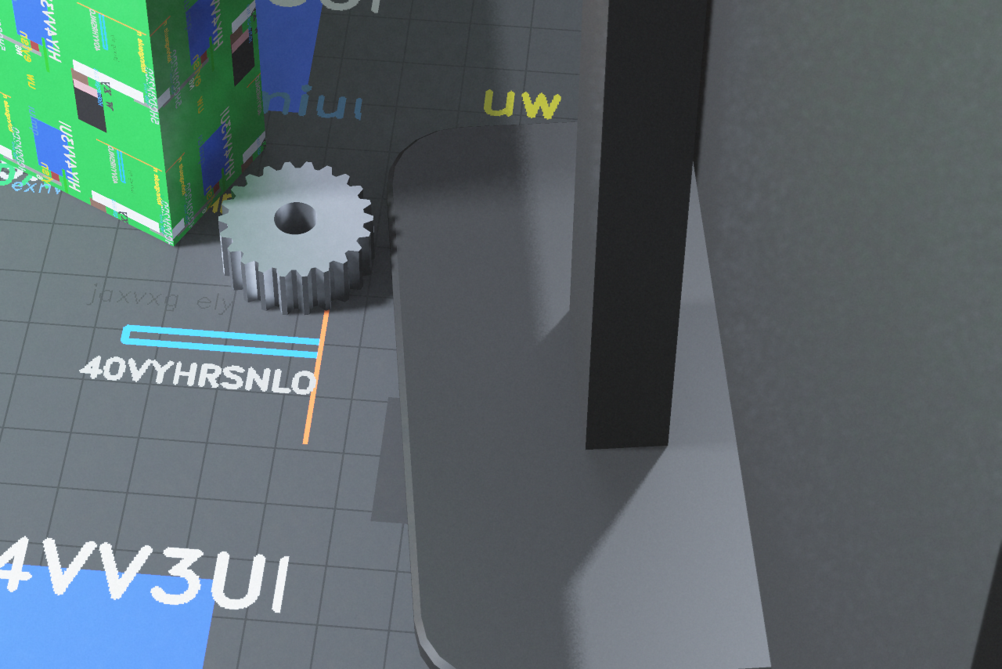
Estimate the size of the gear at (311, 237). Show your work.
True size ≈ 4.8 cm
Edge pixels: (220, 241), (373, 235)
Size in pixels = √((373 − 220)² + (241 − 235)²) = 153 px
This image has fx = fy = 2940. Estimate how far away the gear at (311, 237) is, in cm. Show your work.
Distance from the camera = focal length × true size / size in pixels = 2940 × 4.8 / 153 = 92.2 cm
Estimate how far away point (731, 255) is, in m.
0.732
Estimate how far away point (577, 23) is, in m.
1.014
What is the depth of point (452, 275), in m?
0.927
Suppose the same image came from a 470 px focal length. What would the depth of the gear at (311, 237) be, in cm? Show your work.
Distance from the camera = focal length × true size / size in pixels = 470 × 4.8 / 153 = 14.7 cm
